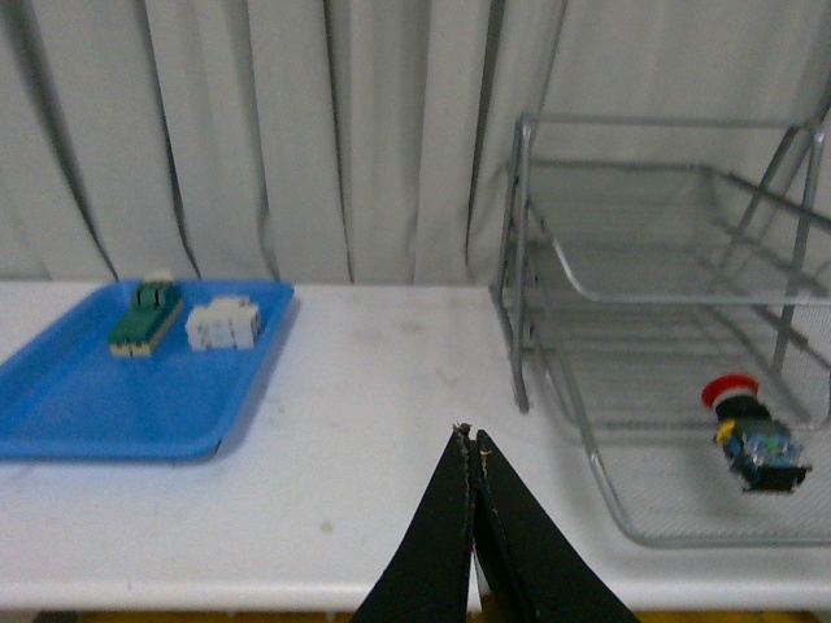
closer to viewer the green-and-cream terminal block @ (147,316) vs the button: The button
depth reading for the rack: 51.7 cm
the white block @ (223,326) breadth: 8.1 cm
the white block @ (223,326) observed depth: 58.0 cm
